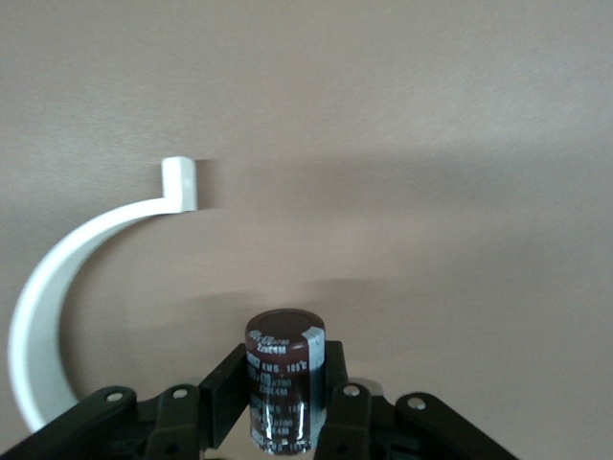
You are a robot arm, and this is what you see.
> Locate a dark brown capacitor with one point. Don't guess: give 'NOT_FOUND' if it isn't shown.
<284, 375>
